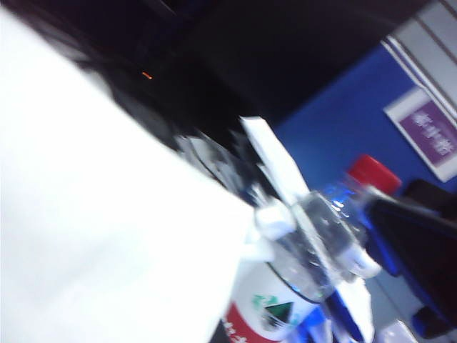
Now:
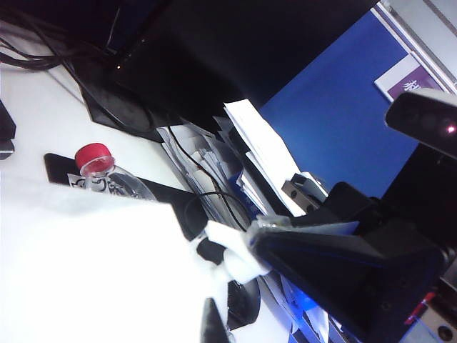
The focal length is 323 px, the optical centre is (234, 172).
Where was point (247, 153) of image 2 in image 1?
[261, 167]
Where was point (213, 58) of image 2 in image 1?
[235, 77]
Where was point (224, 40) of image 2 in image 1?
[247, 61]
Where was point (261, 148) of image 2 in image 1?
[275, 166]
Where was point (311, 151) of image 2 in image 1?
[321, 174]
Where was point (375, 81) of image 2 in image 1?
[385, 110]
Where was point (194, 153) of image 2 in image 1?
[211, 165]
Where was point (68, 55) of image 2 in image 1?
[106, 64]
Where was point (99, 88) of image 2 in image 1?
[129, 96]
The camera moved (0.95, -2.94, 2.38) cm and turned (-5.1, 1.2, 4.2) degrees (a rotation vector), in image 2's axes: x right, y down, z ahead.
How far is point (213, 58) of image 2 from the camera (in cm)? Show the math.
Match in image 1: (235, 77)
Lens distortion: small
With the camera's turn undone = (235, 77) rotated by (5.1, -1.2, -4.2) degrees = (220, 45)
Shift in y = 45 - 58 = -13 px
Pixels from centre = 45 - 172 = -127 px
Depth = (focal length × move down - pixels from centre × move ahead) / shift = (323 × (-2.94) - (-127) × 2.38) / (-13) = (-949.62 - (-302.26)) / (-13) = -647.36 / (-13) = 49.8 cm
